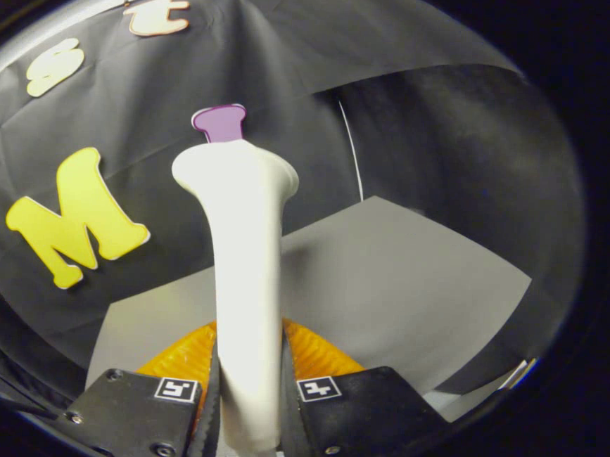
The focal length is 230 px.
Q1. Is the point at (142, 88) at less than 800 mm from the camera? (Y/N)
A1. Y.

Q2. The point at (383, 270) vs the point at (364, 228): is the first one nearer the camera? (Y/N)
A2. Y.

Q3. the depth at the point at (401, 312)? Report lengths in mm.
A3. The depth is 174 mm.

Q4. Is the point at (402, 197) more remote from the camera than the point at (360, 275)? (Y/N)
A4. Y.

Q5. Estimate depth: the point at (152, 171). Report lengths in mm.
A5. Estimated at 416 mm.

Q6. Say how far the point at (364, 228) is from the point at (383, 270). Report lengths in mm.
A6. That's roughly 100 mm.

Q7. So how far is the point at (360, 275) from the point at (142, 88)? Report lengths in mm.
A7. Around 601 mm, point to point.

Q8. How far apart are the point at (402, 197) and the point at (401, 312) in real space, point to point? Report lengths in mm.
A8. Approximately 397 mm.

